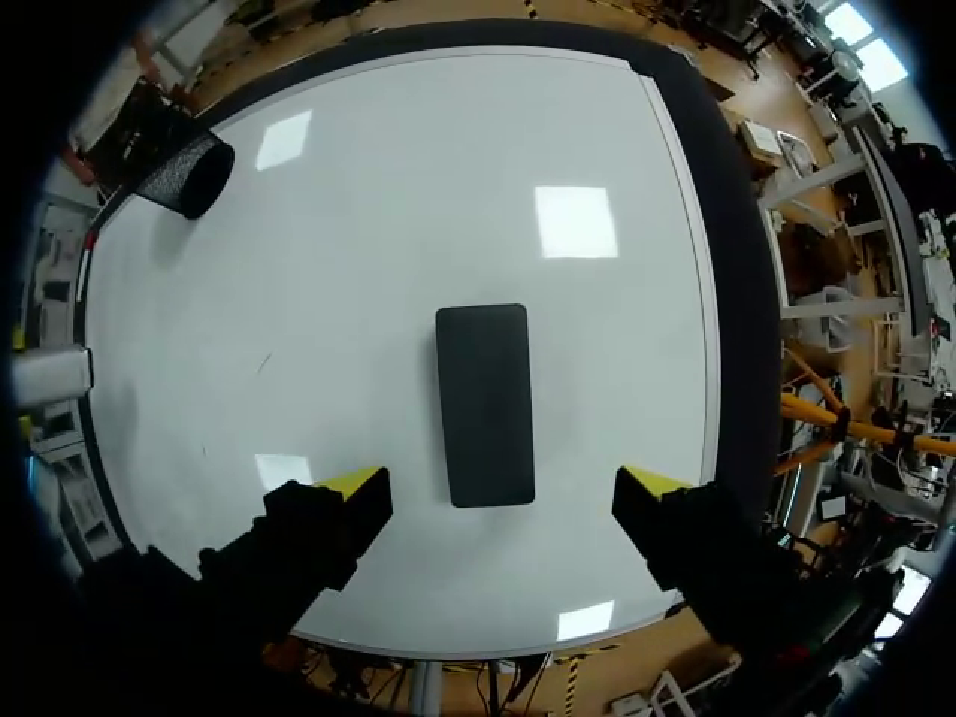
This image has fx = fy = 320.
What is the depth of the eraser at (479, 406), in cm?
16.2
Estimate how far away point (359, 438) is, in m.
0.19
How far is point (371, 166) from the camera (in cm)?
18.4
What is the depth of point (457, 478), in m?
0.16
